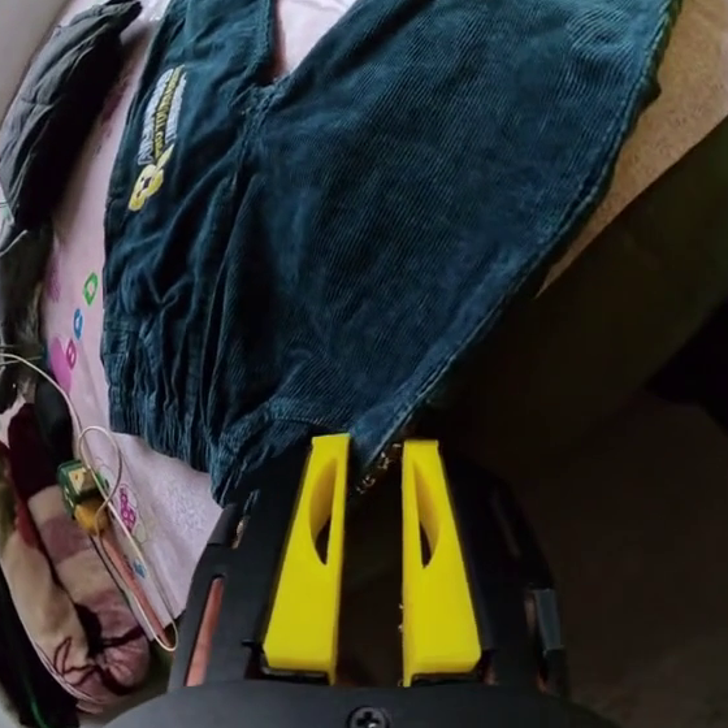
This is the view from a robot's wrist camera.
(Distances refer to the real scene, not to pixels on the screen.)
* **the spot at pixel (133, 254) → the spot at pixel (515, 404) length:** 0.333 meters.
* **estimated depth of the spot at pixel (515, 404):** 0.175 meters.
* **depth at the spot at pixel (590, 369):** 0.161 meters.
* **the spot at pixel (302, 506)-the spot at pixel (79, 381) closer to camera:** The spot at pixel (302, 506).
* **deeper of the spot at pixel (133, 254) and the spot at pixel (239, 432):** The spot at pixel (133, 254).
* **depth reading for the spot at pixel (286, 472):** 0.100 meters.
